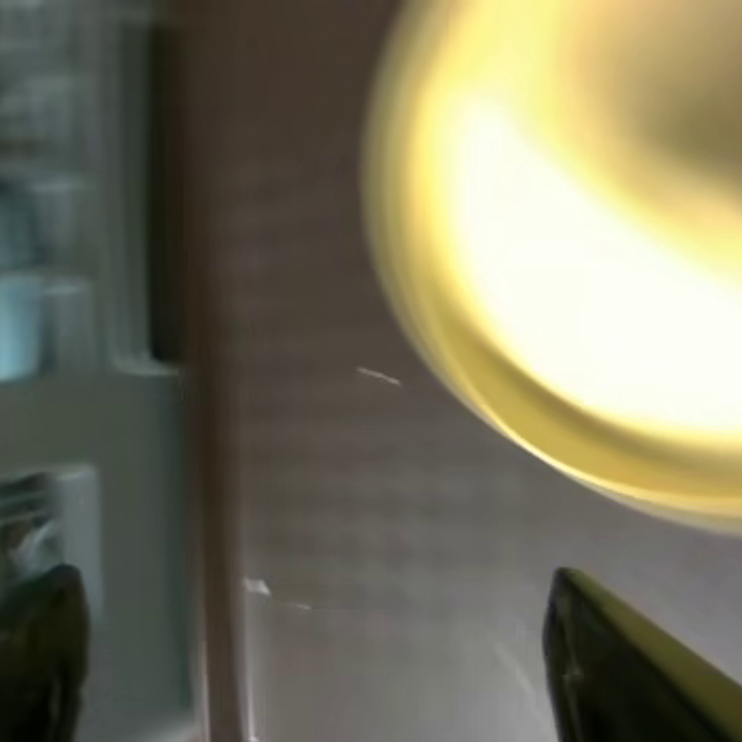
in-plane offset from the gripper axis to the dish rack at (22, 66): left by 10.5 centimetres, up by 7.1 centimetres
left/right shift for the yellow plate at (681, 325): right by 10.2 centimetres
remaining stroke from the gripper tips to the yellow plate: 10.6 centimetres
